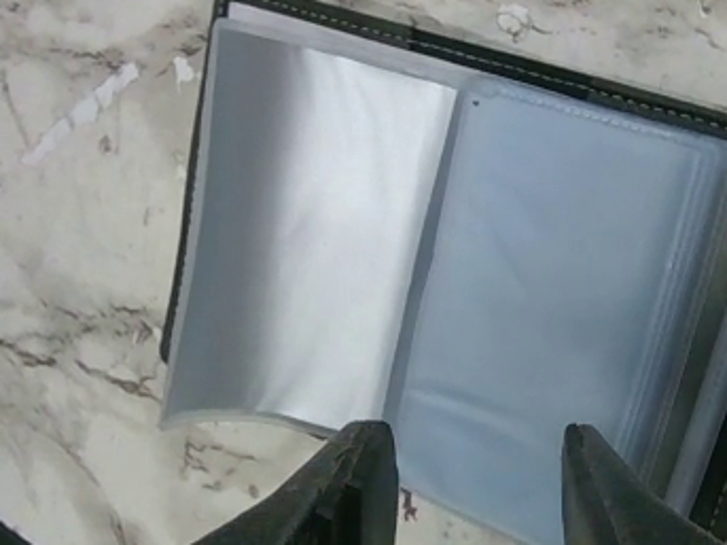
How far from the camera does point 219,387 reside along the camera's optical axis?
226mm

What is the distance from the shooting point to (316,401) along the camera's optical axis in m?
0.233

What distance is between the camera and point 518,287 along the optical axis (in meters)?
0.192

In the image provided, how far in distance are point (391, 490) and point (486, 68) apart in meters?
0.104

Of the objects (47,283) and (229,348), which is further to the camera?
(47,283)

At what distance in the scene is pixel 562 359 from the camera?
0.187m

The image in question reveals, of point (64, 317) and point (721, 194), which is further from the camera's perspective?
point (64, 317)

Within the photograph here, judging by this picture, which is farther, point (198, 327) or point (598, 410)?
point (198, 327)

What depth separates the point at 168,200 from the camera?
0.895ft

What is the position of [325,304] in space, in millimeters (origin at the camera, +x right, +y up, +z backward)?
(-8, -8, -226)

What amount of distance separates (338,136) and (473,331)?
0.056 meters

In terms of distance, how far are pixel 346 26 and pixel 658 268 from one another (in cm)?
9.5

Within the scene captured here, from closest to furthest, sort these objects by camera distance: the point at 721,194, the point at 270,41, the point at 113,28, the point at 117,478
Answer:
the point at 721,194 < the point at 270,41 < the point at 113,28 < the point at 117,478

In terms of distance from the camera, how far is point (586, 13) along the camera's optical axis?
0.633ft

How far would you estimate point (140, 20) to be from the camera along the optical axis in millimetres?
270

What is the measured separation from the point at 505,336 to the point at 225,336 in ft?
0.226

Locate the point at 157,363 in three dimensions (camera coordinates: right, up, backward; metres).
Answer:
(-0.060, -0.027, -0.284)

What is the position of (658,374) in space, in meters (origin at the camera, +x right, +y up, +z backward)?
(0.059, -0.020, -0.176)

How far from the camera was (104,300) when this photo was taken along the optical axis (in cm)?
29.5

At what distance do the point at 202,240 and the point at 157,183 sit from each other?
0.068 metres

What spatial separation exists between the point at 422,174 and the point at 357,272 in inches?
1.15

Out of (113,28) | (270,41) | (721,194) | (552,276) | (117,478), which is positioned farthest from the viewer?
(117,478)

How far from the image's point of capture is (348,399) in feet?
0.750
